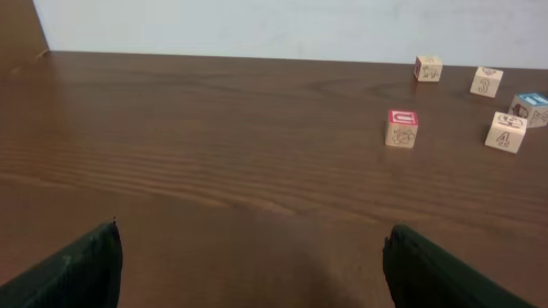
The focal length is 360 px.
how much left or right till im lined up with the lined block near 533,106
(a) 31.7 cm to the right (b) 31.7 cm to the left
(a) 31.7 cm to the right
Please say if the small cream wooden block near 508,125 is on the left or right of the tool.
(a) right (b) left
(a) right
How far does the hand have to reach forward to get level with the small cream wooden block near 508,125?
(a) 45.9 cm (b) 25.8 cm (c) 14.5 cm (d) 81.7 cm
(b) 25.8 cm
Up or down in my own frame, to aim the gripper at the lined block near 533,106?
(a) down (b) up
(a) down
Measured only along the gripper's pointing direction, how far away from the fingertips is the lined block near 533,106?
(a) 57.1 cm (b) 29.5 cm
(b) 29.5 cm
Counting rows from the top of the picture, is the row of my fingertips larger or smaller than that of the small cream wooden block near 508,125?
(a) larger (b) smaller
(a) larger
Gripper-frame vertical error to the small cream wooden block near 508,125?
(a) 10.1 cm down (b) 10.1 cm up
(a) 10.1 cm down
